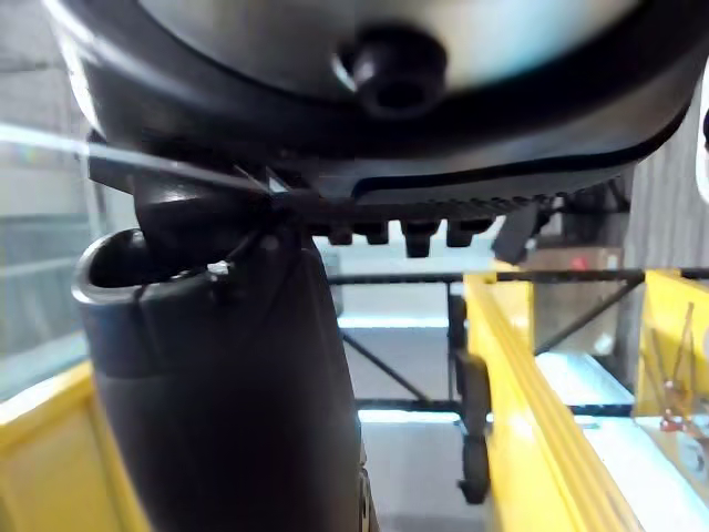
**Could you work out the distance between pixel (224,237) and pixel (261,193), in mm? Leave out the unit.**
11

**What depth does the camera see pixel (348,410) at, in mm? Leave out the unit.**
77

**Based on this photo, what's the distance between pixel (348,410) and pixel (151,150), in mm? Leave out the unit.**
65

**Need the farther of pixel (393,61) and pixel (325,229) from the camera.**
pixel (325,229)

